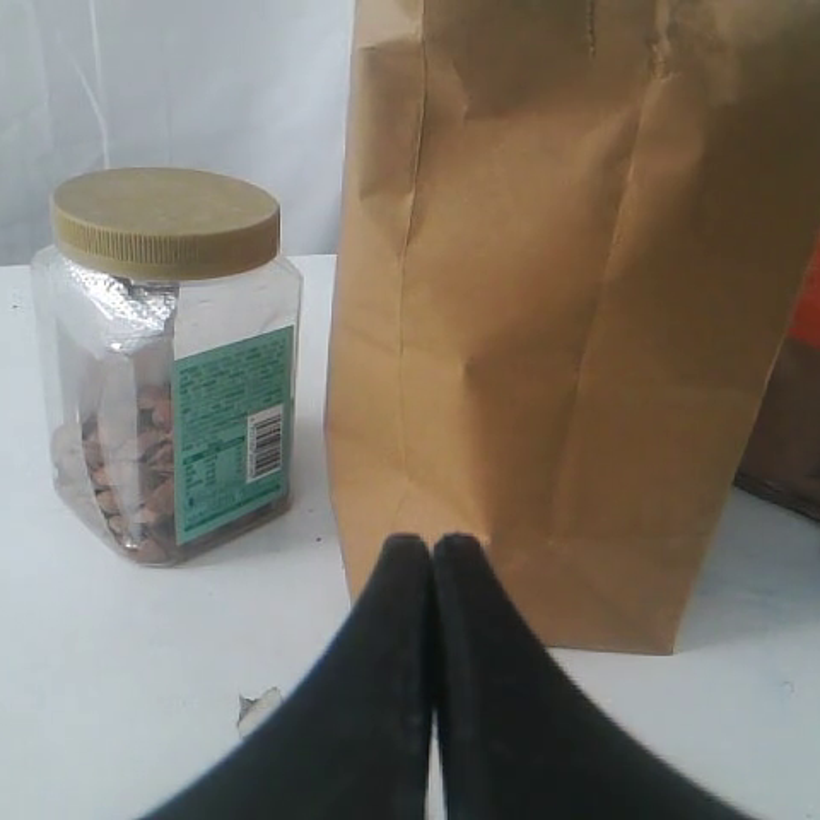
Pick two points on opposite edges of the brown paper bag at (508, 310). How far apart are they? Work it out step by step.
Real span ≈ 16.5 cm
Endpoints: (337, 297), (783, 331)
Apparent span = √((783 - 337)² + (331 - 297)²) = 447 px
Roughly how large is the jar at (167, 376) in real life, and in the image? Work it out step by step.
Real span ≈ 18.2 cm
Endpoints: (167, 169), (167, 564)
Apparent span = 564 - 169 = 395 px
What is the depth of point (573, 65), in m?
0.255
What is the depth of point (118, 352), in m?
0.342
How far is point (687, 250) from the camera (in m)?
0.280
